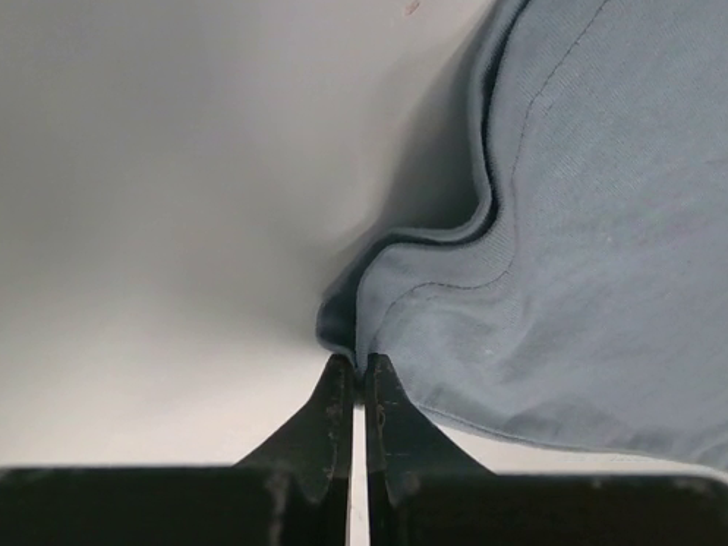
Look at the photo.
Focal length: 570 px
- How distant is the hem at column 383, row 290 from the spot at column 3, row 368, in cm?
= 9.0
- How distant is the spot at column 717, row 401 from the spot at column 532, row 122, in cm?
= 22.1
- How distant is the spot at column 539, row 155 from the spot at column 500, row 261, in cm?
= 3.0
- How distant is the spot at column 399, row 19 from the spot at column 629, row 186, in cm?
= 9.5
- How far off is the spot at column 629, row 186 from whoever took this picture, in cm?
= 16.9
